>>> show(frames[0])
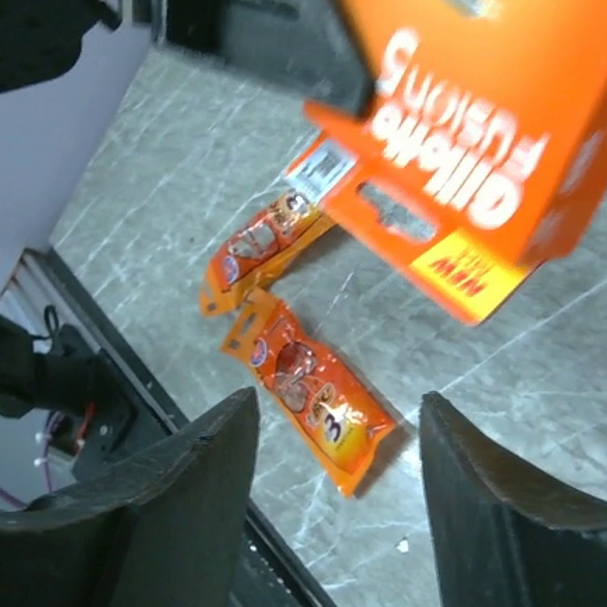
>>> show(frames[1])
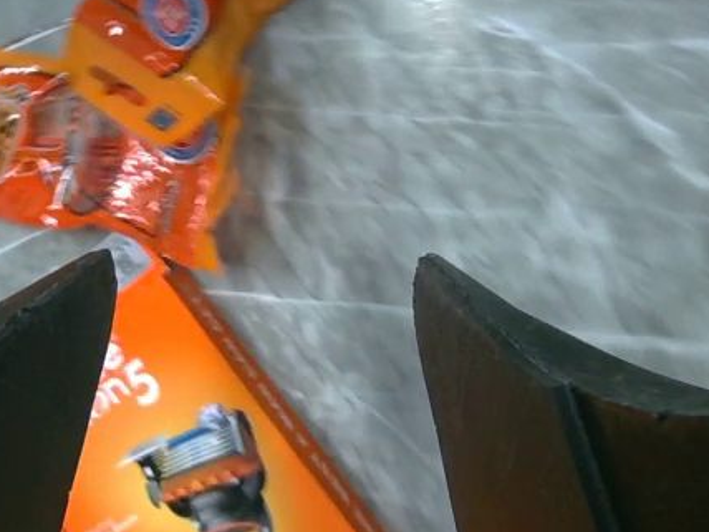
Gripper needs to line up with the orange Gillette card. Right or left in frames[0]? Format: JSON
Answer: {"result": "right"}
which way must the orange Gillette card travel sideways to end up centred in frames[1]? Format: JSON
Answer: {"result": "right"}
